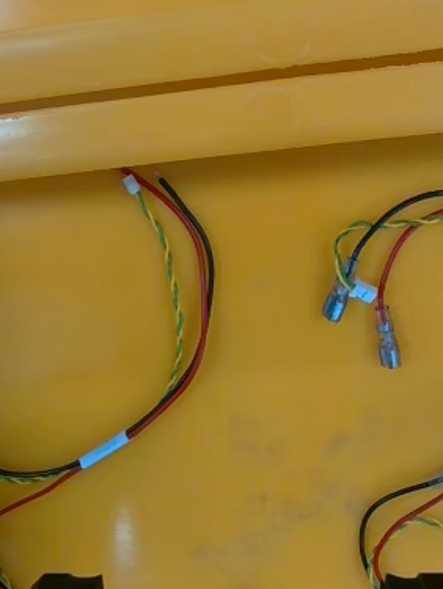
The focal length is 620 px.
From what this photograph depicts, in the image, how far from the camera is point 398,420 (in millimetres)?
226

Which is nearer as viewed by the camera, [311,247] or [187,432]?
[311,247]

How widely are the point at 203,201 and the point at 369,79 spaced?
0.086 metres

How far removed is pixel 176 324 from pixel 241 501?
78 millimetres

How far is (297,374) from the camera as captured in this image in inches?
8.82

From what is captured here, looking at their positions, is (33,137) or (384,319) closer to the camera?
(33,137)

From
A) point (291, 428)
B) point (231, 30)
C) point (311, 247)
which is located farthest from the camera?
point (291, 428)

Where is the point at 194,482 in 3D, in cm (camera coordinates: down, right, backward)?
(7.3, -1.1, -24.3)

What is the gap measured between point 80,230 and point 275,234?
6.7 cm

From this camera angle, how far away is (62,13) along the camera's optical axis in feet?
0.635

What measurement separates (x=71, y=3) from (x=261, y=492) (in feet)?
0.606

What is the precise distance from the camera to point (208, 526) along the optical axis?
0.248 meters

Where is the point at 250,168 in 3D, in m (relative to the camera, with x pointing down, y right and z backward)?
(-0.041, 0.010, -0.203)

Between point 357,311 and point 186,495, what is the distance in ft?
0.328

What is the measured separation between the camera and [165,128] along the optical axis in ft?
0.459

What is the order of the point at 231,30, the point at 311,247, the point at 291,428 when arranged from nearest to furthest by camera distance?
1. the point at 231,30
2. the point at 311,247
3. the point at 291,428

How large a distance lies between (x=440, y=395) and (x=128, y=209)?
0.129 meters

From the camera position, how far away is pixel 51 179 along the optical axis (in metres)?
0.211

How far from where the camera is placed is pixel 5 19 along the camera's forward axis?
196 mm

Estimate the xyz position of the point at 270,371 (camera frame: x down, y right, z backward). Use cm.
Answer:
(2.8, 1.8, -22.5)

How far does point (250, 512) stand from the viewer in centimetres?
24.4

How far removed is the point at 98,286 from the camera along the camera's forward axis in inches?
8.69

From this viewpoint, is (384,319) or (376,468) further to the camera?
(376,468)
